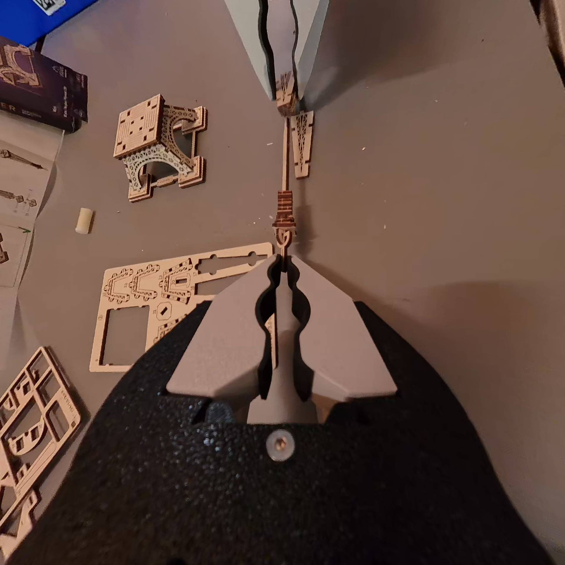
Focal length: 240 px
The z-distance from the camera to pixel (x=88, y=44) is 34.0 cm.
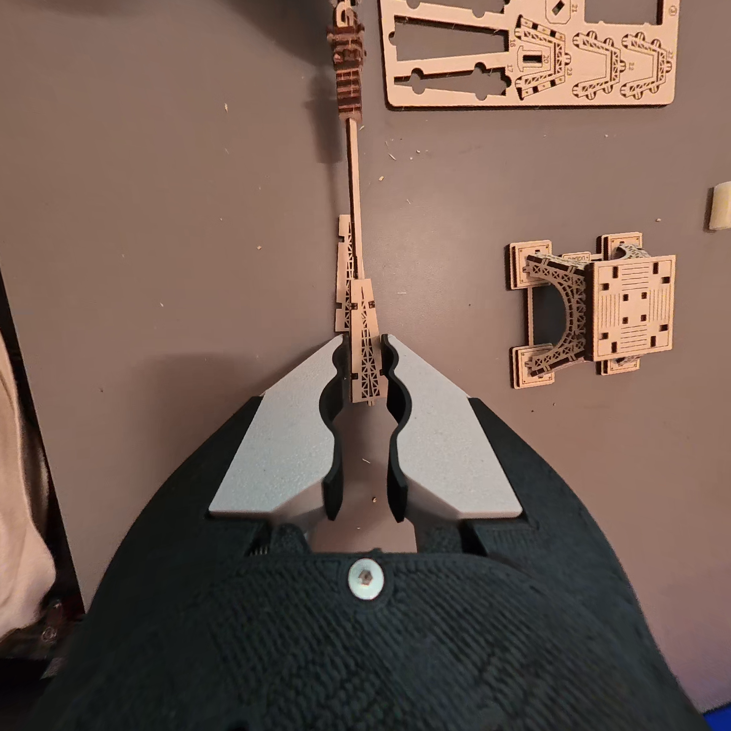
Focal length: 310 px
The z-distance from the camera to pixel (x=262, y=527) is 6.2 cm.
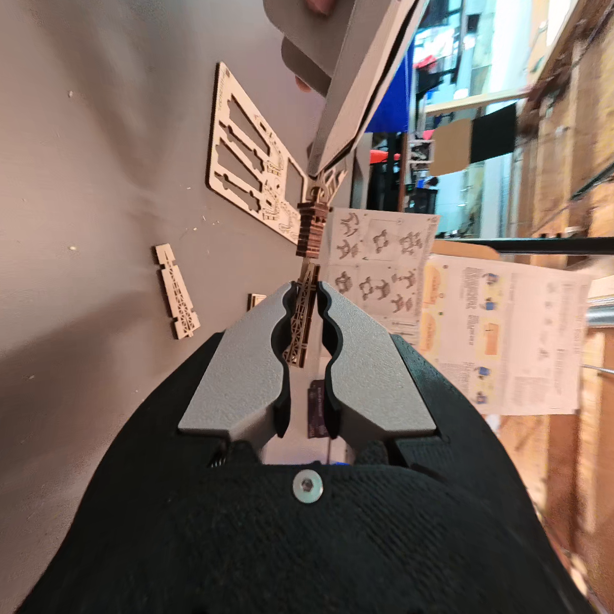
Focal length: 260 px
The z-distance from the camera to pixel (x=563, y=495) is 424.2 cm.
